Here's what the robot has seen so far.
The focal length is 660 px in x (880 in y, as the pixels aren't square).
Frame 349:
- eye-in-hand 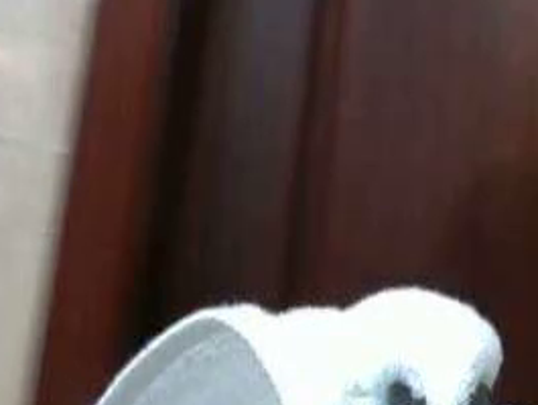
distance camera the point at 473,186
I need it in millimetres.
approx. 709 mm
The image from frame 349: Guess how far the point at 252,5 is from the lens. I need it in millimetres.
approx. 746 mm
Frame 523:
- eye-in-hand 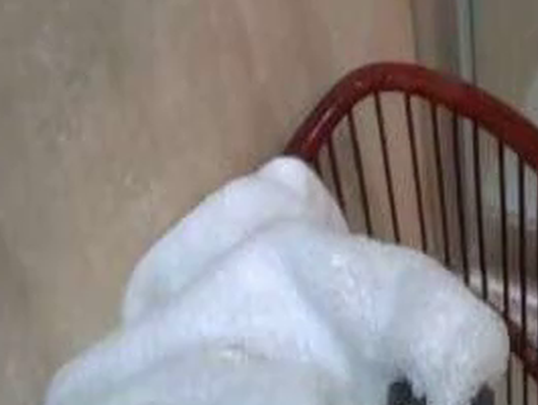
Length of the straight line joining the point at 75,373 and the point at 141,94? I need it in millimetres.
approx. 98 mm
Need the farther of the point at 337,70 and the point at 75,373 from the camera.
the point at 337,70
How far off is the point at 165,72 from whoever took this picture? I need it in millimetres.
approx. 339 mm
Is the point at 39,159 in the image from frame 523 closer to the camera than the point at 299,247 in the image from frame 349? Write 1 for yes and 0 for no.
1
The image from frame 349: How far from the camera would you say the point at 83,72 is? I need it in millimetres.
approx. 675 mm
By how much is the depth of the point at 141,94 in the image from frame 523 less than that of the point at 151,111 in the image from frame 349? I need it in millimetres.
317 mm
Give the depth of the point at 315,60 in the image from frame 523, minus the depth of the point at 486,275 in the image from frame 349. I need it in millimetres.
-269 mm
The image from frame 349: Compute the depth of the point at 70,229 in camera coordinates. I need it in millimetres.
approx. 640 mm
